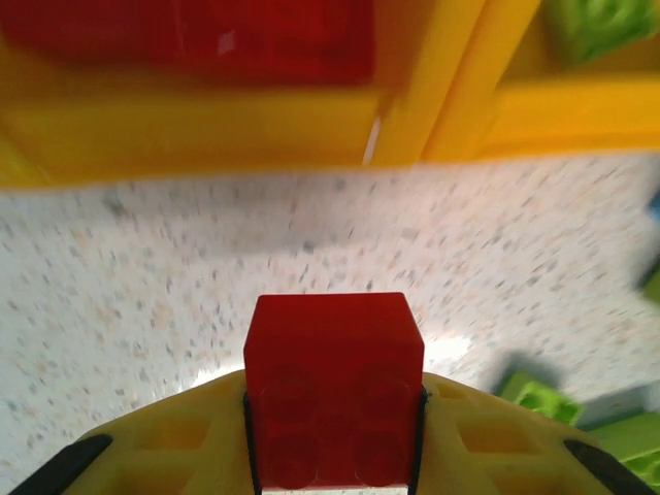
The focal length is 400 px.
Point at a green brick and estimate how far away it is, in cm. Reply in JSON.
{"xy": [523, 391], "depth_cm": 16.8}
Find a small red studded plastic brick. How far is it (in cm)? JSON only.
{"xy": [333, 361], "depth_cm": 7.6}
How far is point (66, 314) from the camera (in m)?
0.148
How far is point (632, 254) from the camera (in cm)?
17.5
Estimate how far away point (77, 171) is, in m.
0.108
